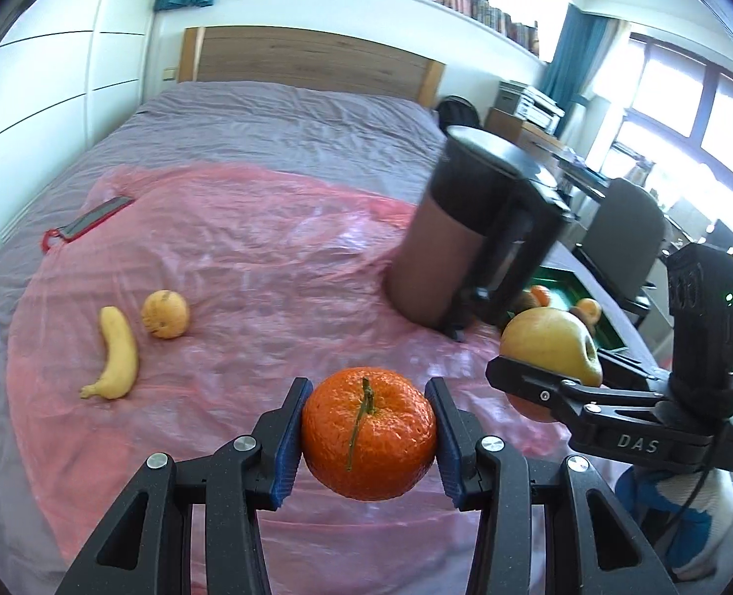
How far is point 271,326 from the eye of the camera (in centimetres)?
30.5

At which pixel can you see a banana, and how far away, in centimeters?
[113,355], 21.3 centimeters

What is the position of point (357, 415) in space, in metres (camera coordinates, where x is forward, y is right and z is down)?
(0.083, -0.002, 0.034)

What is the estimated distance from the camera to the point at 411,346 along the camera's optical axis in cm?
33.2

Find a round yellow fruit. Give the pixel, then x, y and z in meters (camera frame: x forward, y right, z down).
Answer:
(166,314), at (0.250, -0.195, 0.015)

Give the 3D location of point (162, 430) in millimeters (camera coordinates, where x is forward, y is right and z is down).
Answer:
(193, -170, 110)

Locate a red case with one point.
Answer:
(96, 219)

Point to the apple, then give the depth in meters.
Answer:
(550, 345), 0.142 meters

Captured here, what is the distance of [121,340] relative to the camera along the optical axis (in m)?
0.23

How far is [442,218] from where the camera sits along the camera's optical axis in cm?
30.4

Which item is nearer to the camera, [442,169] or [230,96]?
[442,169]

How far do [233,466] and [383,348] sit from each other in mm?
268

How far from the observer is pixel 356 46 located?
4.216ft

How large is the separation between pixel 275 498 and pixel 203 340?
25.5 cm

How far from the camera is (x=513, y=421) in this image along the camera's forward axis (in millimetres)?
273

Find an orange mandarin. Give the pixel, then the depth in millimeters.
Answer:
(368, 434), 79 millimeters

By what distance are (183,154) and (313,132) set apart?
483mm

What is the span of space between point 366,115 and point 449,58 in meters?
0.91

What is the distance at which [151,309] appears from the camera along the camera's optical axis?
0.25 meters

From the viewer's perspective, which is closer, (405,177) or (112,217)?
(112,217)

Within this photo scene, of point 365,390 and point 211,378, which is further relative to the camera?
point 211,378

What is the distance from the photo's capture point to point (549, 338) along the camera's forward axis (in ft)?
0.47
